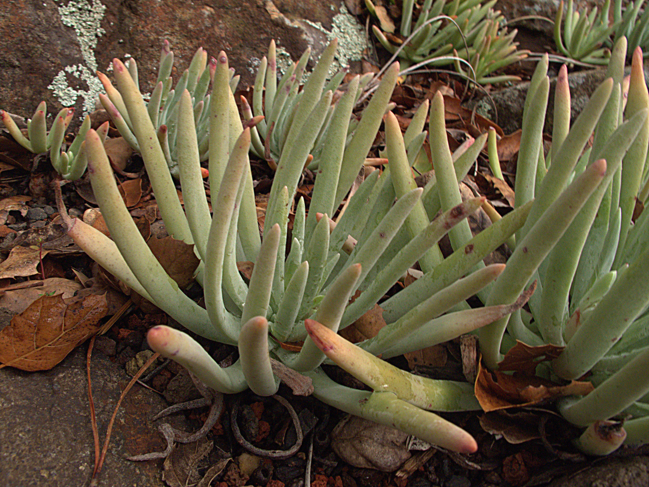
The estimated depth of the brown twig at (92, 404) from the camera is 0.22 m.
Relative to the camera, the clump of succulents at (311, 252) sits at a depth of 0.21 m.
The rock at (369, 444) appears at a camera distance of 0.22 m.
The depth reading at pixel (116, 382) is 0.23 m.
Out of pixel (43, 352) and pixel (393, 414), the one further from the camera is pixel (43, 352).
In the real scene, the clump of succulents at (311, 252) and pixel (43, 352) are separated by 0.11 m, point to point.
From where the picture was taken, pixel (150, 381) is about 0.24 m away.
